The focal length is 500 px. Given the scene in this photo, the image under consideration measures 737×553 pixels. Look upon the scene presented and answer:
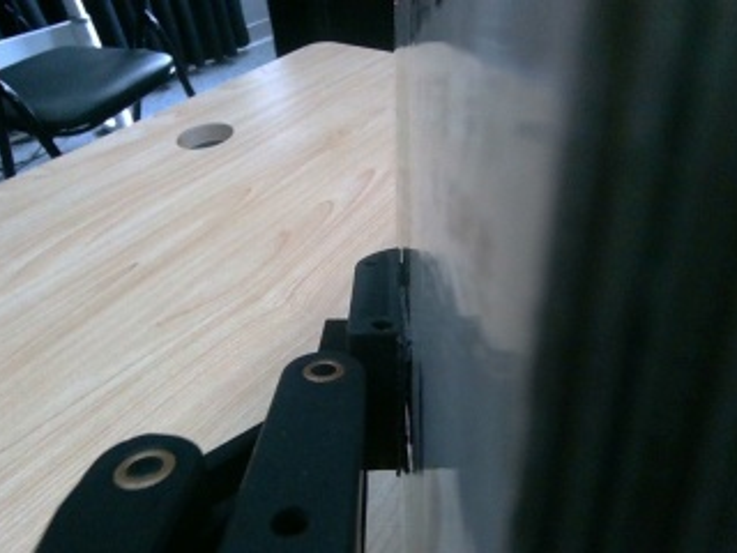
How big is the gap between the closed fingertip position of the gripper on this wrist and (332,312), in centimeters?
16.1

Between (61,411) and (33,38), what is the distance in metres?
1.75

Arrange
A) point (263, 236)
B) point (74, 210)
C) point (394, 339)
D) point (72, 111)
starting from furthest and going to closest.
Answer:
1. point (72, 111)
2. point (74, 210)
3. point (263, 236)
4. point (394, 339)

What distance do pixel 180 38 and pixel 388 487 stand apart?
2.39 metres

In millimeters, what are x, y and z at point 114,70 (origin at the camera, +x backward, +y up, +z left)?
(-1119, 455, 560)

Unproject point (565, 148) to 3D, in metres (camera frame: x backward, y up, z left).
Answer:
(-0.040, 0.010, -0.016)

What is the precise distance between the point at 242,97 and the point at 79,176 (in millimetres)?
173

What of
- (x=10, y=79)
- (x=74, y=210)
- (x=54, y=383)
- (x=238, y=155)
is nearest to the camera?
(x=54, y=383)

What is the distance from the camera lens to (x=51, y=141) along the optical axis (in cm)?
96.9

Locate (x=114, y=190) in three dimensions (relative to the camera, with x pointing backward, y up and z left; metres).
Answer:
(-0.388, 0.066, 0.194)

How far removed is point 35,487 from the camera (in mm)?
210

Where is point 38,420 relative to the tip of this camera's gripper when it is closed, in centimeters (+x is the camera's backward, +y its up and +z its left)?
(-12.2, -5.9, 16.6)

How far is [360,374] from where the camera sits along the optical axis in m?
0.08

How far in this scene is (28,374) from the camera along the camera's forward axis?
0.841 feet

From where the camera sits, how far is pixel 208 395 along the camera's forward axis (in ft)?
0.78

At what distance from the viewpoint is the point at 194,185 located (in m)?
0.38

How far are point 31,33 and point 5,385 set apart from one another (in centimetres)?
171.2

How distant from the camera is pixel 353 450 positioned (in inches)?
2.57

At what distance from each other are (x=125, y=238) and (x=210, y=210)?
0.189 feet

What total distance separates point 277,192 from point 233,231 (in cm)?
5.0

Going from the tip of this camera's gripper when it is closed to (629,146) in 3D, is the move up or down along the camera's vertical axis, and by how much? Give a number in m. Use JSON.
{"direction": "up", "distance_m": 0.018}

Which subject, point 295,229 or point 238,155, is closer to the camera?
point 295,229

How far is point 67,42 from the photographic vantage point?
63.47 inches

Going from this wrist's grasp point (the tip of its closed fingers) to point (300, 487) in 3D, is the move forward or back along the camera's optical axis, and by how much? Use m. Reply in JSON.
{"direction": "back", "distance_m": 0.054}

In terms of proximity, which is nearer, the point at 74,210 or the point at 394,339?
the point at 394,339

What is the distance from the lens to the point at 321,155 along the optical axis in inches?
15.82

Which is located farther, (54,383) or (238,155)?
(238,155)
